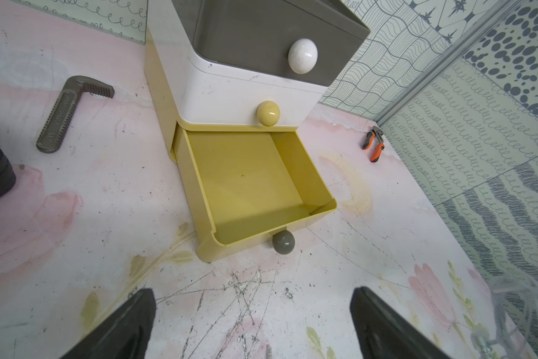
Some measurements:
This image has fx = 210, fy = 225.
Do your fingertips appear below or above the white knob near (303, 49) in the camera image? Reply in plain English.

In the camera image, the fingertips are below the white knob near (303, 49).

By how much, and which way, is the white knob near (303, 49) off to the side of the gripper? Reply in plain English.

Roughly 48 millimetres right.

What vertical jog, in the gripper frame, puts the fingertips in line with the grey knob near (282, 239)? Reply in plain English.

Move the gripper 87 millimetres down.

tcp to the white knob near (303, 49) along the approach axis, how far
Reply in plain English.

168 millimetres from the fingertips.

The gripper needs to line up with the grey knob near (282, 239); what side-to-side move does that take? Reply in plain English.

About 37 millimetres right.

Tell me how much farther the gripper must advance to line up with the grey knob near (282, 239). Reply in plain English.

The grey knob near (282, 239): 136 millimetres.

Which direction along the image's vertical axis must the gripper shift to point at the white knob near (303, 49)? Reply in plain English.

Up, in the camera frame.

